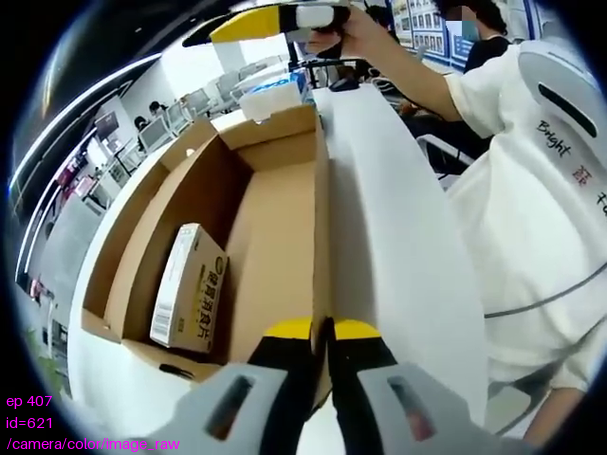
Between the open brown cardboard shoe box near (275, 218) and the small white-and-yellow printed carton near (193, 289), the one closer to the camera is the small white-and-yellow printed carton.
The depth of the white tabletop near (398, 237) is 19.6 centimeters.
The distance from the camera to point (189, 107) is 269.0 centimeters.
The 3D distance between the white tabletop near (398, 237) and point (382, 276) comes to 4.7 centimeters.
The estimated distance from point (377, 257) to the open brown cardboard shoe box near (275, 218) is 12.7 centimeters.
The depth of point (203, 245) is 17.7 centimeters.
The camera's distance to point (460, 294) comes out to 14.6 centimeters.
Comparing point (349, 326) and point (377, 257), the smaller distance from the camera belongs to point (349, 326).
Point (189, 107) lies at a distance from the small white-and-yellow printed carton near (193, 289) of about 421.1 centimeters.
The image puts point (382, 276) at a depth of 17.7 centimeters.
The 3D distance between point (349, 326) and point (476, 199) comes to 23.0 centimeters.
